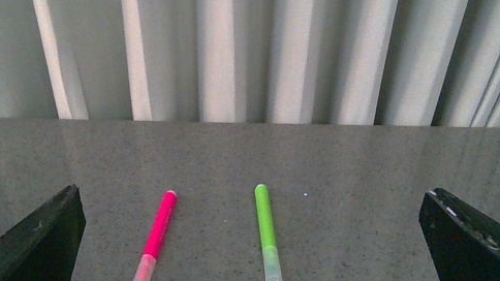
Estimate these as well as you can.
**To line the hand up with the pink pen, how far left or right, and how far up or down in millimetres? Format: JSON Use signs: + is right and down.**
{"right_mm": -67, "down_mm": 265}

